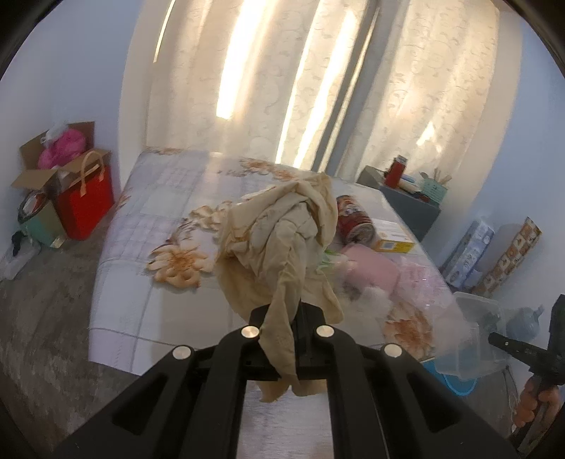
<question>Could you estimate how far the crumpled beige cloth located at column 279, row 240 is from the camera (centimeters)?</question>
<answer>Maybe 10.5 centimeters.</answer>
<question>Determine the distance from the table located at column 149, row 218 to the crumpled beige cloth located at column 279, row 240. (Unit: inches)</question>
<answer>They're about 10.9 inches apart.</answer>
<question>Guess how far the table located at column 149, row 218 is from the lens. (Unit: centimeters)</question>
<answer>The depth is 29.0 centimeters.</answer>
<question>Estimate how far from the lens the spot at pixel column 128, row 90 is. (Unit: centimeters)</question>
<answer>Maybe 63.3 centimeters.</answer>
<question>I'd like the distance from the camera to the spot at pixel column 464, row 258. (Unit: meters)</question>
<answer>1.023 meters.</answer>
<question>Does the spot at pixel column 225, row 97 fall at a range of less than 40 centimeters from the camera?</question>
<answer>No</answer>
